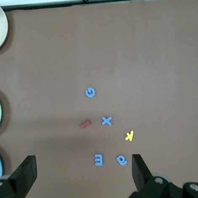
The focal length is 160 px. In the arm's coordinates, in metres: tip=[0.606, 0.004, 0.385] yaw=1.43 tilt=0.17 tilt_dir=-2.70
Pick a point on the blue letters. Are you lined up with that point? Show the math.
Blue letters: pixel (99, 160)
Spot straight below the gripper: (101, 118)
Gap right in the image ≈ -0.011 m
Gap up in the image ≈ -0.139 m
Image right, in the arm's axes = (cos(yaw), sin(yaw)) = (cos(1.43), sin(1.43)) = (0.140, 0.990)
Image up, in the arm's axes = (-sin(yaw), cos(yaw)) = (-0.990, 0.140)
Move = gap right · image right + gap up · image up = -0.011 · (0.140, 0.990) + (-0.139) · (-0.990, 0.140) = (0.136, -0.030) m
Goal = tip + move = (0.606, 0.004) + (0.136, -0.030) = (0.742, -0.026) m
Length of the move = √(0.136² + (-0.030)²) = 0.139 m
Lined up (within 0.02 m)? 0.139 ≥ 0.02, so no
